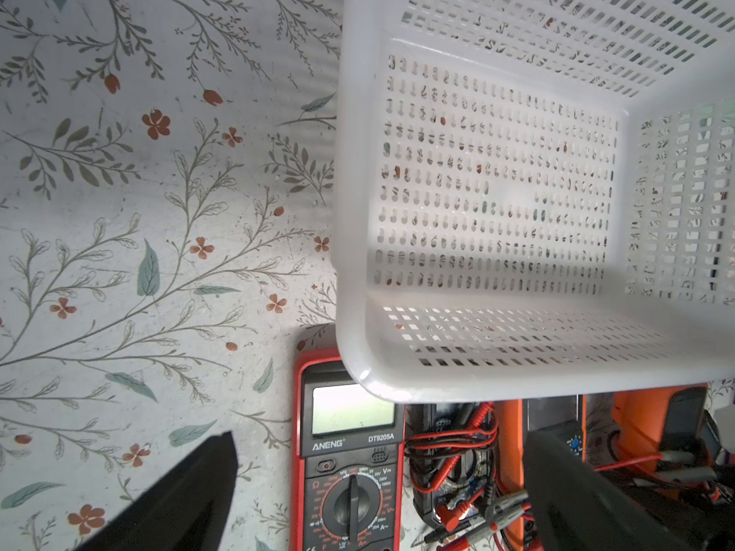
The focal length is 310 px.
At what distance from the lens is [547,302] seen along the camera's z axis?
11.77 inches

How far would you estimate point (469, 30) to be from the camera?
0.238 meters

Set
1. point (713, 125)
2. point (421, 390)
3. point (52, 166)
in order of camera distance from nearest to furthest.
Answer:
point (421, 390)
point (52, 166)
point (713, 125)

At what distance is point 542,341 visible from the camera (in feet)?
0.723

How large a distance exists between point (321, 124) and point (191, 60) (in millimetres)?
91

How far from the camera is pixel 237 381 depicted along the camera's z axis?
0.232 m

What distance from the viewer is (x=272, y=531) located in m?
0.246

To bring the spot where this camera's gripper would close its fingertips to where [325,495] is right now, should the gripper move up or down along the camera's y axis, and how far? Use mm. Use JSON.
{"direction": "down", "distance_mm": 100}

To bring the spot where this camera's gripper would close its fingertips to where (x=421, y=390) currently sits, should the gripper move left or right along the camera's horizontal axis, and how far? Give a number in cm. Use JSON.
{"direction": "right", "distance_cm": 2.5}

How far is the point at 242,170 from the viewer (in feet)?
0.730

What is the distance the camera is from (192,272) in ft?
0.716

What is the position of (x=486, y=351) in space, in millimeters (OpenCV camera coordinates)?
(77, 45, 197)

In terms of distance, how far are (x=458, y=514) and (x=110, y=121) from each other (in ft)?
1.176

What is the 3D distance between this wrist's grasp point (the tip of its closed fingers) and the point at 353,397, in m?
0.137

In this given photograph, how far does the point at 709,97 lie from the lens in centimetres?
26.9

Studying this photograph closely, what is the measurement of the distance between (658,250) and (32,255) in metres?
0.501

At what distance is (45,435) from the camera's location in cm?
20.2

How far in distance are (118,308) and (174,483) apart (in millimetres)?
179

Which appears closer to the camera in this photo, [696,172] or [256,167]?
[256,167]

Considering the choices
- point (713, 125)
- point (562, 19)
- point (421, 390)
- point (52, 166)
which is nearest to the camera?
point (421, 390)

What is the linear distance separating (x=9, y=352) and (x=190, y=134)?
0.167 meters

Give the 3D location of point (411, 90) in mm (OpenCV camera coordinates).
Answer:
(37, -144, 255)

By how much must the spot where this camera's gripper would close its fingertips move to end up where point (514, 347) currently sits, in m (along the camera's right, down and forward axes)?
(0.097, -0.005, 0.111)

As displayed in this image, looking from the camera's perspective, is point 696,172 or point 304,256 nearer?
point 304,256

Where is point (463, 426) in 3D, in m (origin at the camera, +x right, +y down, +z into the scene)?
(0.079, 0.116, 0.252)

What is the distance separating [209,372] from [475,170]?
0.265 m

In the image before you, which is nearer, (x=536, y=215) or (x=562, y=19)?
(x=562, y=19)
